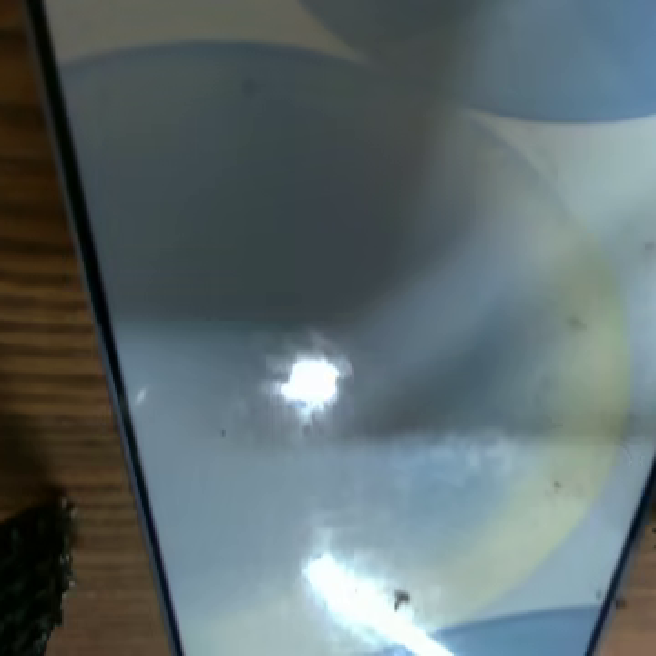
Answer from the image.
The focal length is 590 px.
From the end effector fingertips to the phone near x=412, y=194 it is 56 millimetres.
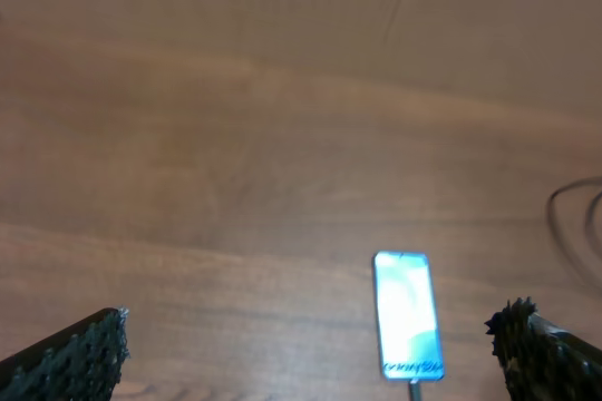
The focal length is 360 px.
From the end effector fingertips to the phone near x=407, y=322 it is 400 millimetres.
